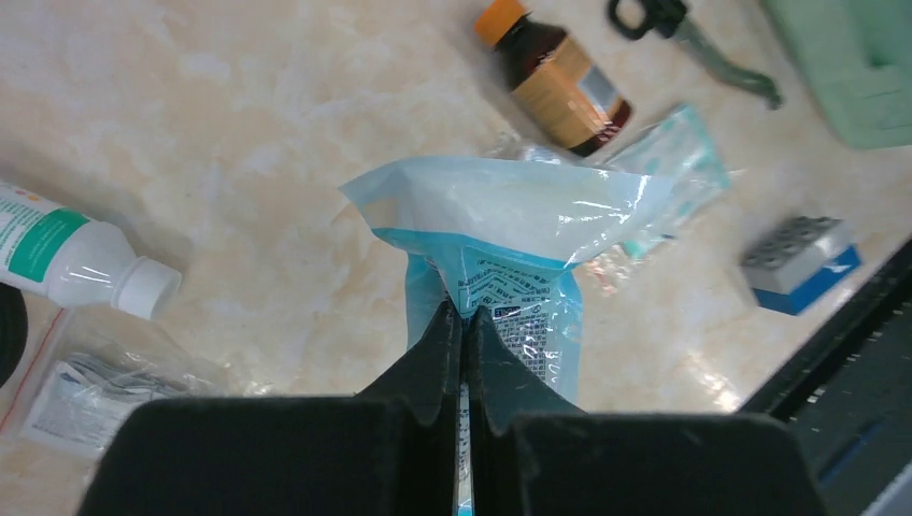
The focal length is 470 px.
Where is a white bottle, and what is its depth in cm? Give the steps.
Location: (75, 258)
Edge pixels: (60, 305), (95, 220)
Apparent size = sqrt((95 - 60)^2 + (305 - 220)^2) = 92 px
Real size ≈ 4.3 cm
Distance = focal length * real size / apparent size = 470 * 4.3 / 92 = 22.0 cm
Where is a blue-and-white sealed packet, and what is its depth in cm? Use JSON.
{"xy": [506, 215], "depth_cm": 12.5}
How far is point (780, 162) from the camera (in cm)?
33.5
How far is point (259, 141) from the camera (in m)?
0.263
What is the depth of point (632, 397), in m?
0.334
